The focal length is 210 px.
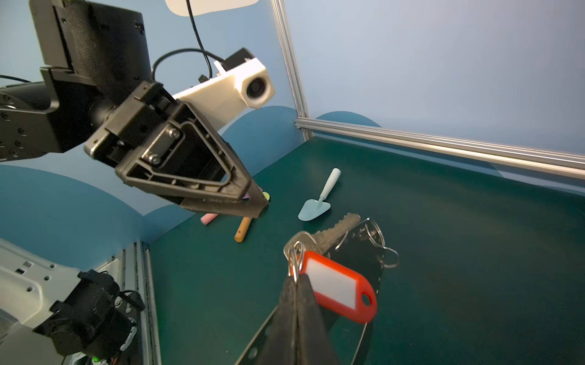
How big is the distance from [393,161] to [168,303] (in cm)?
66.5

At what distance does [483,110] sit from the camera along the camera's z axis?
17.54 inches

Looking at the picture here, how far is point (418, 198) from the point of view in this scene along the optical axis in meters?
0.480

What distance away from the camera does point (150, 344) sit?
0.376 meters

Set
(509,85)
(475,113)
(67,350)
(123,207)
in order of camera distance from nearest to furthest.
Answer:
(67,350)
(509,85)
(475,113)
(123,207)

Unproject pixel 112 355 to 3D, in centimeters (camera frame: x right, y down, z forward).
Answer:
(-31.2, 30.6, 35.4)

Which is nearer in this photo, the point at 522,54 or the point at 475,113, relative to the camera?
the point at 522,54

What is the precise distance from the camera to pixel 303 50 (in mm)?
768

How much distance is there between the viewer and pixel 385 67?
0.569m

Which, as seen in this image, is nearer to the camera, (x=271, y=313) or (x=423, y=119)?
(x=271, y=313)

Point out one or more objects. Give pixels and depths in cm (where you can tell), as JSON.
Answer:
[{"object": "blue toy shovel", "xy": [315, 209], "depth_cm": 52.9}, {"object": "tabletop", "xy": [459, 252], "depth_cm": 35.7}, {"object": "silver key", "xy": [325, 233]}, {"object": "red tag", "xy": [338, 288]}]

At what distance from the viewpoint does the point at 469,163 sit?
19.89 inches

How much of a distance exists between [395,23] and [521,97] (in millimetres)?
299

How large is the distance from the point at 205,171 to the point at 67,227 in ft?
2.256

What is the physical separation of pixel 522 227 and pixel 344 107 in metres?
0.537

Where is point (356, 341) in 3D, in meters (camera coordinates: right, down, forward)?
(0.090, 0.238, 0.297)

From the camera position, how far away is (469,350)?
260 millimetres

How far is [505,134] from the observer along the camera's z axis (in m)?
0.434
